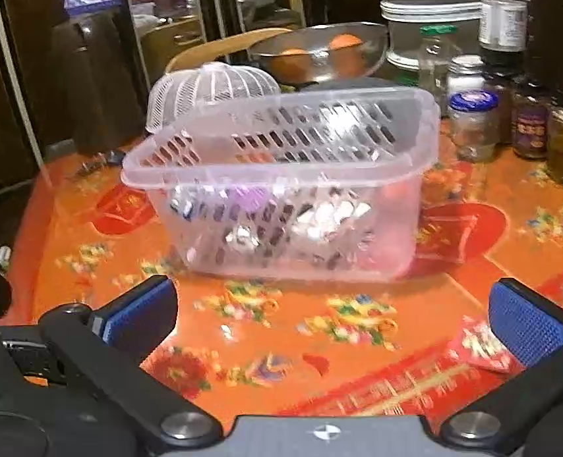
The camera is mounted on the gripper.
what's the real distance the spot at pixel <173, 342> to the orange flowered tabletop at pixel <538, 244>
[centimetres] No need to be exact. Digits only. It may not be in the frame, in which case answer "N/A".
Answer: 36
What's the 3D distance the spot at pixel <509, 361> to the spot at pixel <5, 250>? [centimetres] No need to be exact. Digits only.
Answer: 143
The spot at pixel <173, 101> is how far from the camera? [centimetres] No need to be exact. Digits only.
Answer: 72
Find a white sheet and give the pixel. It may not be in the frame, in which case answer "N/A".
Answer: N/A
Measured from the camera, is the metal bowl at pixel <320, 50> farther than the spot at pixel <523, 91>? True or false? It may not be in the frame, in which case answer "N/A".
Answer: True
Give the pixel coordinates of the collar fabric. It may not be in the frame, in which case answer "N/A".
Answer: N/A
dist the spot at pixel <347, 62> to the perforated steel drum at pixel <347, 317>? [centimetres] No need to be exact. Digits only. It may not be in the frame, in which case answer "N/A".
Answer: N/A
